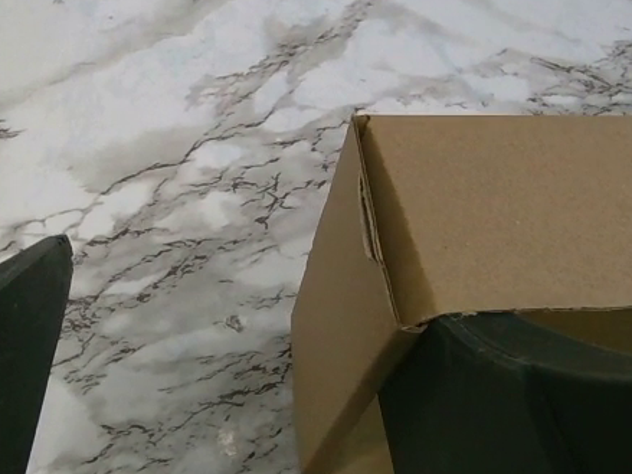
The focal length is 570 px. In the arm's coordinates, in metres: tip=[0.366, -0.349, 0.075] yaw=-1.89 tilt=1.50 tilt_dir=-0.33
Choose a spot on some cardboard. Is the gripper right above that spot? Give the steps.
Cardboard: at (543, 216)
Going straight down, the gripper lands at: (196, 330)
Gap right in the image ~ 0.059 m
Gap up in the image ~ -0.015 m, ignoring height (the point only appears above the landing spot because of the viewpoint)
Image right, in the arm's axes = (cos(yaw), sin(yaw)) = (cos(-1.89), sin(-1.89)) = (-0.314, -0.949)
Image up, in the arm's axes = (-sin(yaw), cos(yaw)) = (0.949, -0.314)
Move = gap right * image right + gap up * image up = 0.059 * (-0.314, -0.949) + (-0.015) * (0.949, -0.314) = (-0.033, -0.051) m
Target = tip + move = (0.366, -0.349) + (-0.033, -0.051) = (0.333, -0.400) m
Length of the move = sqrt((-0.033)**2 + (-0.051)**2) = 0.061 m
Lined up (within 0.02 m)? 0.061 >= 0.02, so no
